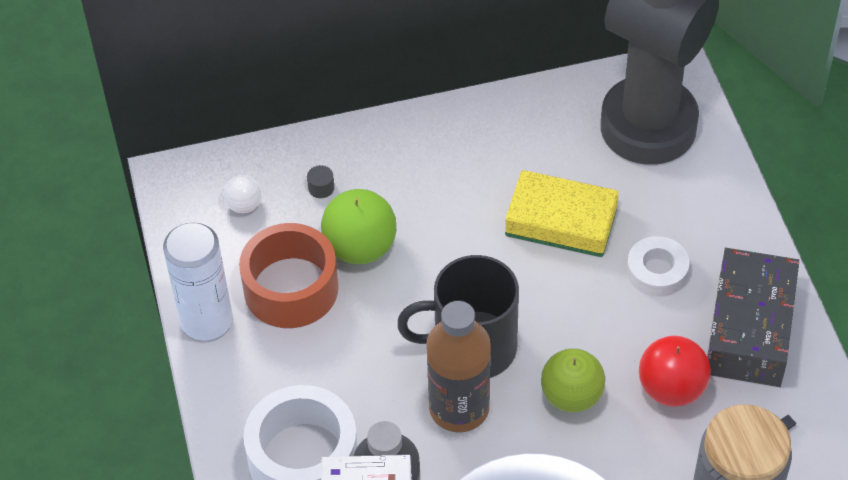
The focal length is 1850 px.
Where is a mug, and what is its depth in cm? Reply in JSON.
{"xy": [486, 299], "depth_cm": 183.5}
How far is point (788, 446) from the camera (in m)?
1.61
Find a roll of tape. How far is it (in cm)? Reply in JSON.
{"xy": [655, 280], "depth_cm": 185.5}
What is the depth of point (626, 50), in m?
2.18
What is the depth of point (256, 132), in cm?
200.4
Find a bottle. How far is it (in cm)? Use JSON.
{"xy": [458, 369], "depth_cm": 168.8}
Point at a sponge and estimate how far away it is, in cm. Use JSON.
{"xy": [561, 213], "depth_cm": 189.2}
